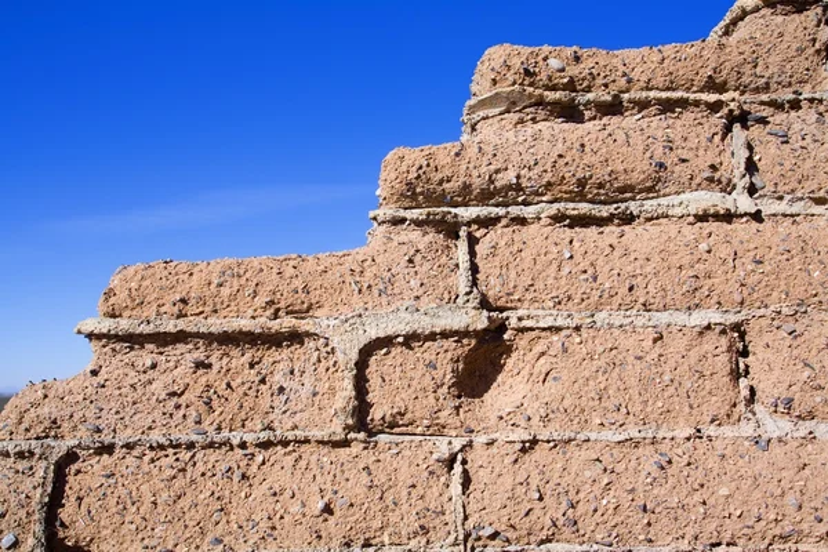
How far is the adobe brick at (554, 382) from where the picture was taken? Use a full sentence. The z-distance from the camera to the adobe brick at (554, 382) is 1.101 metres.
Whats the length of the adobe brick at (554, 382)
Use a full sentence. From one end to the other, the adobe brick at (554, 382) is roughly 0.355 metres.
